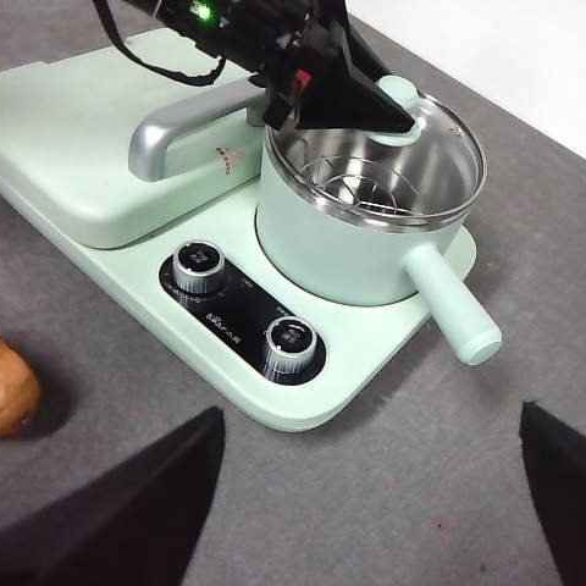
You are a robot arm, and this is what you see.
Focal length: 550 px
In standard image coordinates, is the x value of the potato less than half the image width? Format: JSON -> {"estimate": "yes"}
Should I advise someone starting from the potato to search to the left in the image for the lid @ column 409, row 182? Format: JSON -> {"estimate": "no"}
